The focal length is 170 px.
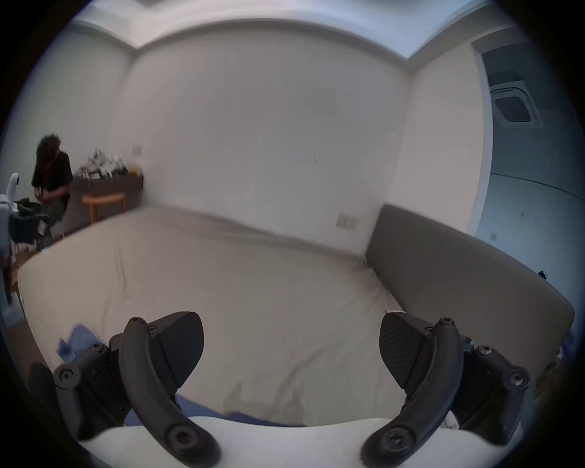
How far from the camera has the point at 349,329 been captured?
61.2 cm

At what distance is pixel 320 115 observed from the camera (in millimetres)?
1130

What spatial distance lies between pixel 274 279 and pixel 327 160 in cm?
96.4

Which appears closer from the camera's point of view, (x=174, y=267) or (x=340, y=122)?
(x=174, y=267)

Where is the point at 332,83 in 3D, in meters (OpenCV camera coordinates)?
(0.321, -1.225, 1.029)

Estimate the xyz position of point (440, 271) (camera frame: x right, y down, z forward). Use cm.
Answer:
(68.4, 17.0, 59.9)

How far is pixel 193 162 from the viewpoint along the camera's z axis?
1242 millimetres

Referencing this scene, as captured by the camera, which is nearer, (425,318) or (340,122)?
(425,318)

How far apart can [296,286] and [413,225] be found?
0.768m

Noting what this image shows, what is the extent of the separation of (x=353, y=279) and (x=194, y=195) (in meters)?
1.427

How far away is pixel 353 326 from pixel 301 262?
541 millimetres

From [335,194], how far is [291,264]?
679 mm

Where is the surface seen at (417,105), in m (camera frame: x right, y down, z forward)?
(1.036, -1.066, 0.913)

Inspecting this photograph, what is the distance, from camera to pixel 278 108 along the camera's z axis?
1116 mm

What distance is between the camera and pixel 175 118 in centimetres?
110.1

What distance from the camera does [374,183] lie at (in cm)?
128.6

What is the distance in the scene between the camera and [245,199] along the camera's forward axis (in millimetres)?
1342

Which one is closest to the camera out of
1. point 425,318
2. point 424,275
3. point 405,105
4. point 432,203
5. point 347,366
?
point 347,366

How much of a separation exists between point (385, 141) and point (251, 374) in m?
1.667

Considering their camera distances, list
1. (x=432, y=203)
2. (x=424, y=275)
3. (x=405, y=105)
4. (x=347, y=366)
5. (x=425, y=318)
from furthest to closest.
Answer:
(x=405, y=105) > (x=432, y=203) > (x=424, y=275) > (x=425, y=318) > (x=347, y=366)

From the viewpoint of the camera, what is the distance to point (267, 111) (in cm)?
112.3

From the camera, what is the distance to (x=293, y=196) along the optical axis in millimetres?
1336
